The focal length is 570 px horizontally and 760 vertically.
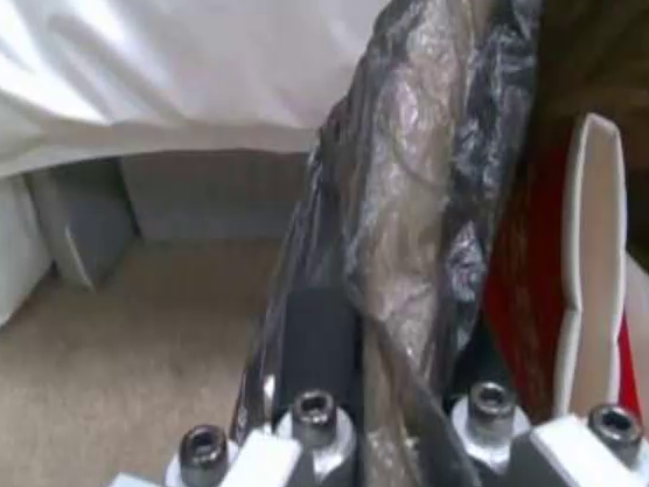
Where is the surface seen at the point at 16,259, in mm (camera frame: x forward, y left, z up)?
(658, 360, -15)

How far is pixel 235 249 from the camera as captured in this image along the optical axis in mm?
763

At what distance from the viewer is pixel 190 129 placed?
0.517 m

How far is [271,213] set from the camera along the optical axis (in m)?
0.738

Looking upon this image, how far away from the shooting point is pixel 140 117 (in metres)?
0.510

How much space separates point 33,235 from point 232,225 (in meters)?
0.239

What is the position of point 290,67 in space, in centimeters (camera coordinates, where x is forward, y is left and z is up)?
(45.9, 2.8, 10.6)

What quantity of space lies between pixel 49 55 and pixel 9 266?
0.255 metres

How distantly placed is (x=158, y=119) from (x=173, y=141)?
0.103ft

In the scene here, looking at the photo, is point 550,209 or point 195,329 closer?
point 550,209

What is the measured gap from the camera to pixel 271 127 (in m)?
0.500

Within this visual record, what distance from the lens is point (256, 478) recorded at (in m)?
0.083

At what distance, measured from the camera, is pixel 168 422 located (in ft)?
2.063

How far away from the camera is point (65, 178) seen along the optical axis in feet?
2.100

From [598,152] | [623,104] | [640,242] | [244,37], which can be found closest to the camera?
[598,152]

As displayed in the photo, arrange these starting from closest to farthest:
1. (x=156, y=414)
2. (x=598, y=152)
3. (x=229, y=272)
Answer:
1. (x=598, y=152)
2. (x=156, y=414)
3. (x=229, y=272)

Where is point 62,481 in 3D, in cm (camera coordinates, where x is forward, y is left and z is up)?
(59.1, 27.7, -18.9)

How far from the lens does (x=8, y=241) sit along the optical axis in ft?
2.093

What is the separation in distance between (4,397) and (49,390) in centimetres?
5.2

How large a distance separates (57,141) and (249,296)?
27.5 centimetres

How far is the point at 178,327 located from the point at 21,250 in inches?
7.56

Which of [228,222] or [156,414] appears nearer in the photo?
[156,414]
